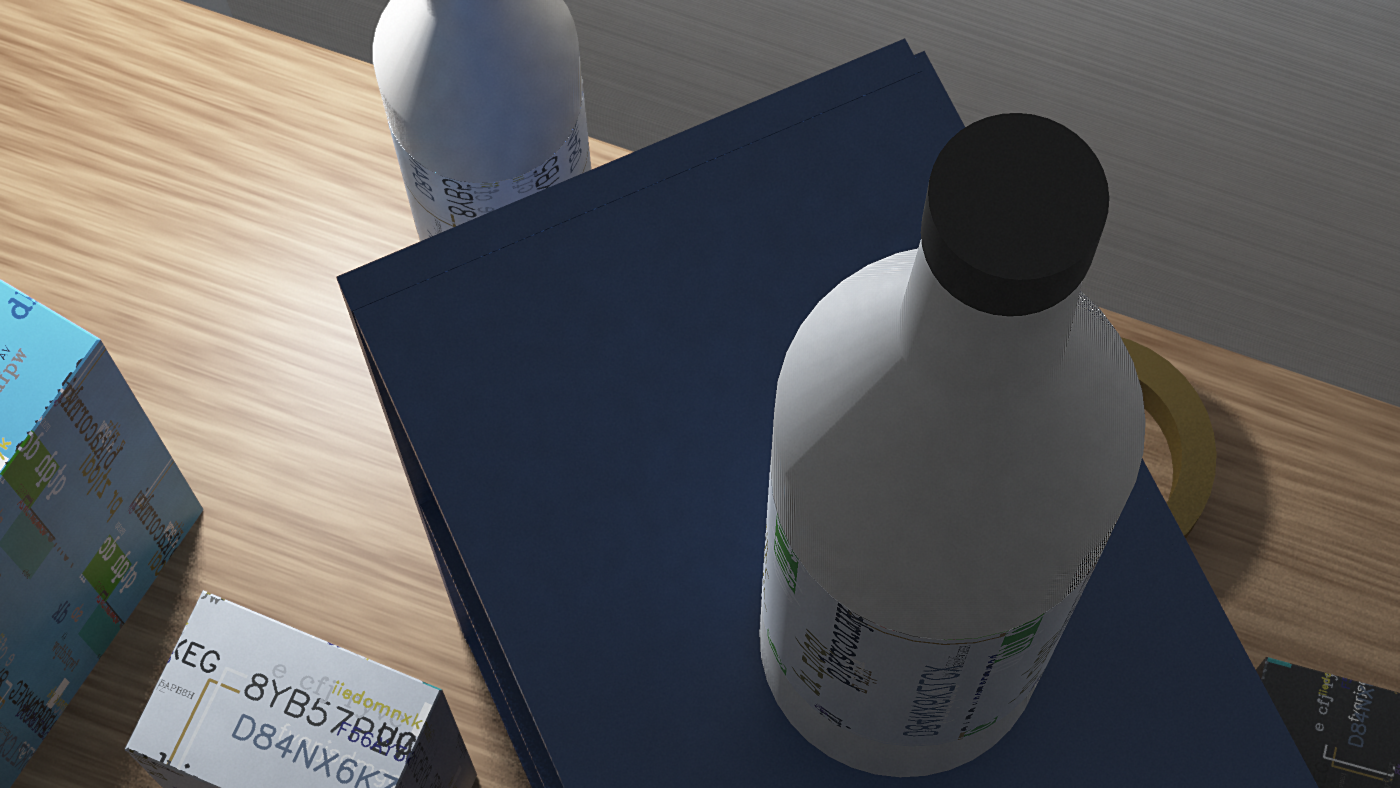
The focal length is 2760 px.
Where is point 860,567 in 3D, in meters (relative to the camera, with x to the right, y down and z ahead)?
(0.032, 0.035, 0.557)

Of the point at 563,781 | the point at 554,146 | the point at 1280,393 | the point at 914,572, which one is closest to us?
the point at 914,572

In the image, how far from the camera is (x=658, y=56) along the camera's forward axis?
5.273ft

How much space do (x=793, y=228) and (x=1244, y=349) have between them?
3.171 feet

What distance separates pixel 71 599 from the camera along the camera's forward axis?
3.512 feet

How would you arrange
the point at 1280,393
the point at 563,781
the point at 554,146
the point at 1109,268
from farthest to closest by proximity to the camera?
the point at 1109,268, the point at 1280,393, the point at 554,146, the point at 563,781

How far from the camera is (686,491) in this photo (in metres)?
0.756

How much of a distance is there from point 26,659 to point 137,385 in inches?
6.23

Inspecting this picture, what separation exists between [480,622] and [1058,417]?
0.444m

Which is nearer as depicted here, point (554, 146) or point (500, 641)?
point (500, 641)

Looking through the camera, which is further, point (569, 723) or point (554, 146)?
point (554, 146)

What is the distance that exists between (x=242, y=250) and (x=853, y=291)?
681mm

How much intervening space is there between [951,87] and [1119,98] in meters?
0.102

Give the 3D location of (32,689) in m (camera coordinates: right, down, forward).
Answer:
(-0.262, 0.116, 1.083)

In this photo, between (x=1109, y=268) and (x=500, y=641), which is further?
(x=1109, y=268)

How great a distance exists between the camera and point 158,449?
107.1cm

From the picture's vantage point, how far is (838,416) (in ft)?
1.773

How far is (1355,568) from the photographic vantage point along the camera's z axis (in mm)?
1148

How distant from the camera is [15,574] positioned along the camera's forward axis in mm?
1004

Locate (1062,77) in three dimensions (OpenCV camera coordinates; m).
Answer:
(0.191, -0.166, 1.453)

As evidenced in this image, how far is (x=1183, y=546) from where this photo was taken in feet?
2.461

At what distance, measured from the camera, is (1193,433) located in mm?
1142

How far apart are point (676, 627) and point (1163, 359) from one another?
0.462 meters
